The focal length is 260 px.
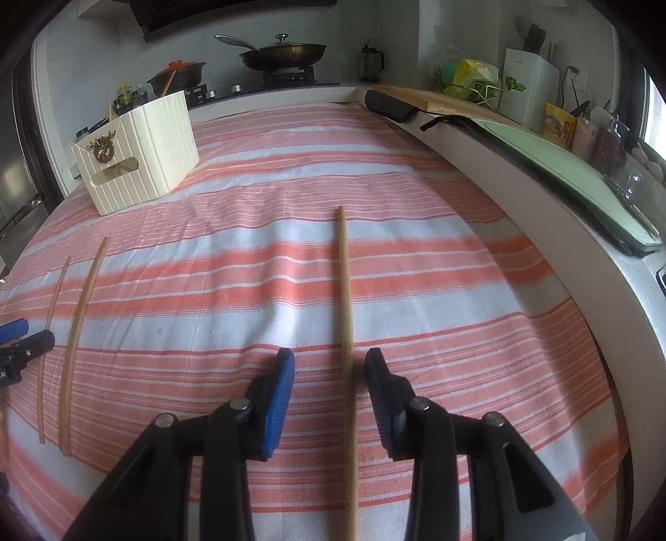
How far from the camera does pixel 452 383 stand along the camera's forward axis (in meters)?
0.110

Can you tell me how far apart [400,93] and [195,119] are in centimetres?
55.3

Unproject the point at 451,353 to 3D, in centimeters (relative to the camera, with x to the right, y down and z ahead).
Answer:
(6.5, 3.5, 12.1)

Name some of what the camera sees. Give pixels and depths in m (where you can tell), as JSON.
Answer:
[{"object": "pan", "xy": [283, 54]}, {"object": "cream utensil holder", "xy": [137, 154], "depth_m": 0.204}]

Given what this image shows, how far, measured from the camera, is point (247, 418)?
0.071 metres

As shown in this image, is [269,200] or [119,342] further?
[269,200]

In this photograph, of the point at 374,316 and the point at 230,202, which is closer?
the point at 374,316

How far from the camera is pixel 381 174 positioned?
0.253 metres

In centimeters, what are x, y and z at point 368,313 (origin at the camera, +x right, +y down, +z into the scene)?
(2.2, 1.5, 14.1)

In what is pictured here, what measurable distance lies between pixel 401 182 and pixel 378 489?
0.842ft

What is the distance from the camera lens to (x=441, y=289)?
0.490 ft

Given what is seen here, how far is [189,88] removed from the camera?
25.02 inches

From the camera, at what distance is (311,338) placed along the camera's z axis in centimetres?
13.2

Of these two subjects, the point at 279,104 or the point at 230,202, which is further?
the point at 279,104

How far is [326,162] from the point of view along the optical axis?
0.276 m

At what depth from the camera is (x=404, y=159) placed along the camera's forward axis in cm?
28.5

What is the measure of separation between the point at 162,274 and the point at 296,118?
17.65 inches

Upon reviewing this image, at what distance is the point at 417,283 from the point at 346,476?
11.7 centimetres
